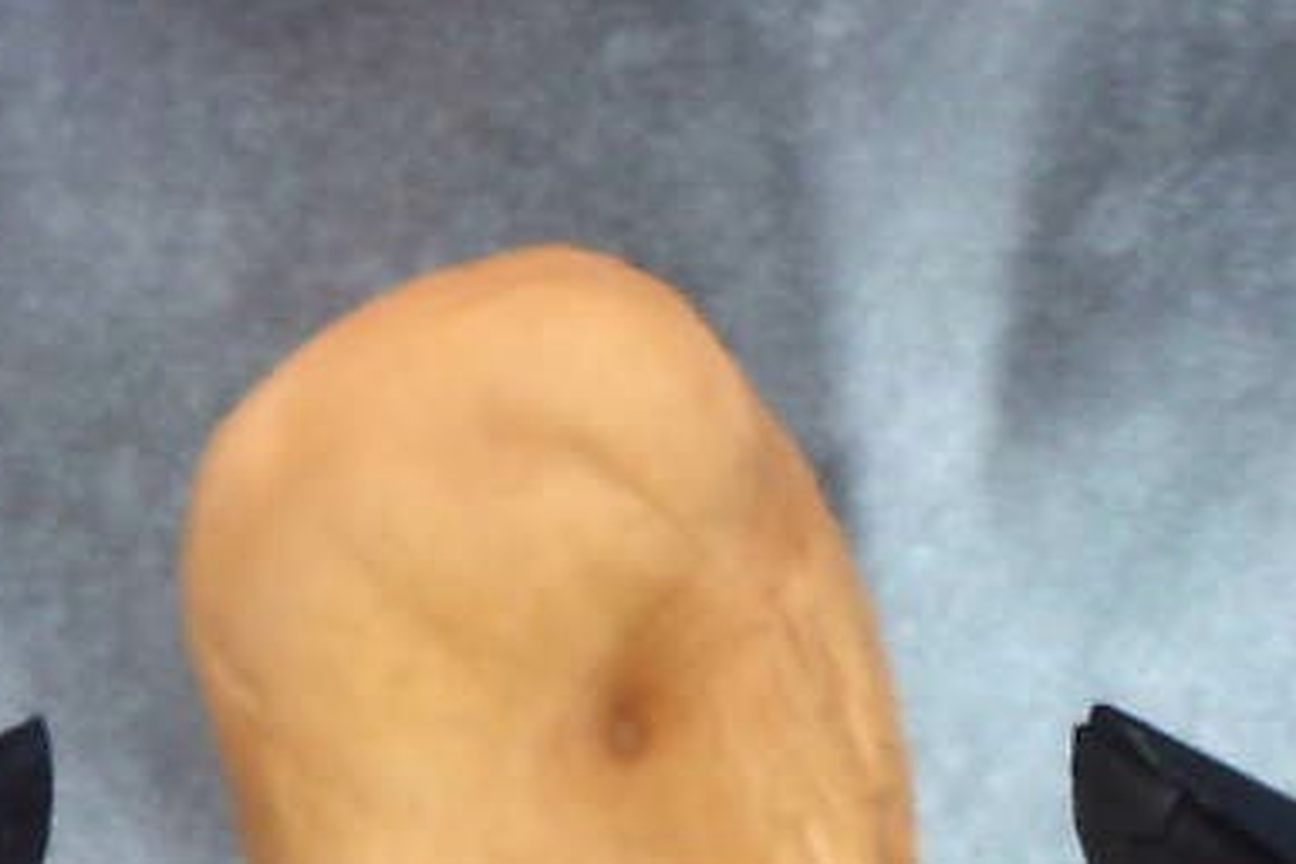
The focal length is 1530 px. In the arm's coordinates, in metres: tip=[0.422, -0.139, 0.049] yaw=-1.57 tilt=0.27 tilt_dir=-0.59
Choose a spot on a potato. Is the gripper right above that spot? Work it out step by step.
Potato: pixel (568, 737)
Going straight down, the gripper lands at: (568, 765)
Error right in the image ≈ -0.003 m
Error up in the image ≈ 0.009 m
Image right, in the arm's axes = (cos(yaw), sin(yaw)) = (cos(-1.57), sin(-1.57)) = (0.001, -1.000)
Image up, in the arm's axes = (-sin(yaw), cos(yaw)) = (1.000, 0.001)
Move = error right * image right + error up * image up = -0.003 * (0.001, -1.000) + 0.009 * (1.000, 0.001) = (0.009, 0.003) m
Goal = tip + move = (0.422, -0.139) + (0.009, 0.003) = (0.431, -0.136) m
Length of the move = sqrt(0.009^2 + 0.003^2) = 0.009 m
Lined up (within 0.02 m)? 0.009 < 0.02, so yes
